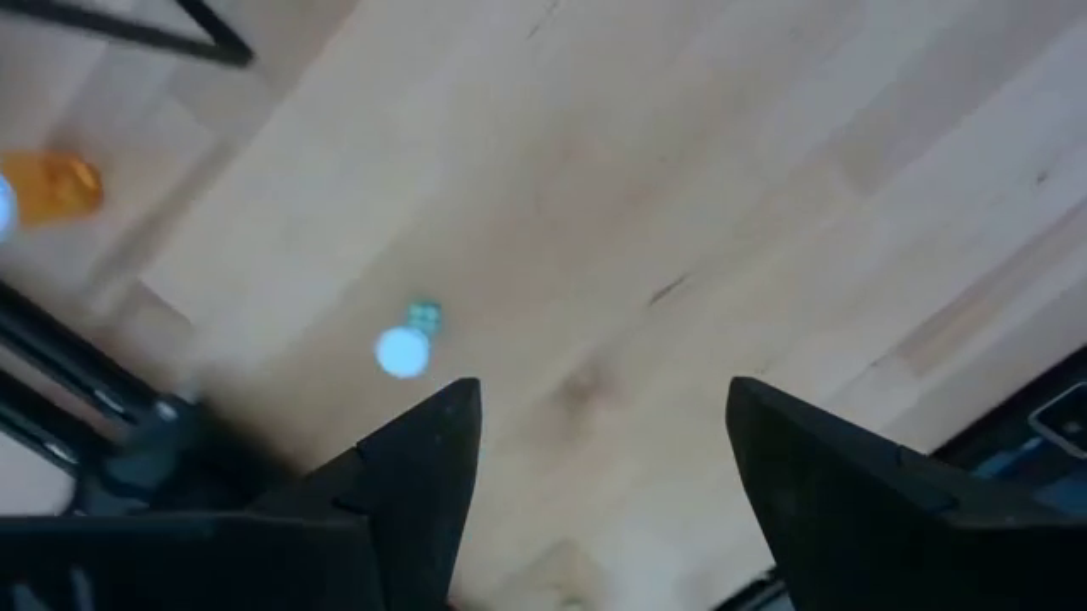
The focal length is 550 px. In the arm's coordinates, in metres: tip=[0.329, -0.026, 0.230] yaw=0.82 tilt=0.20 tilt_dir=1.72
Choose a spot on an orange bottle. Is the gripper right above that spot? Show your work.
Orange bottle: pixel (51, 184)
Spot straight below the gripper: (517, 269)
Error right in the image ≈ -0.249 m
Error up in the image ≈ 0.050 m
Image right, in the arm's axes = (cos(yaw), sin(yaw)) = (cos(0.82), sin(0.82)) = (0.682, 0.731)
Image up, in the arm's axes = (-sin(yaw), cos(yaw)) = (-0.731, 0.682)
Move = error right × image right + error up × image up = -0.249 × (0.682, 0.731) + 0.050 × (-0.731, 0.682) = (-0.206, -0.148) m
New position = tip + move = (0.329, -0.026) + (-0.206, -0.148) = (0.123, -0.174) m
Distance to move = √((-0.206)² + (-0.148)²) = 0.254 m
Lined up (within 0.02 m)? 0.254 ≥ 0.02, so no
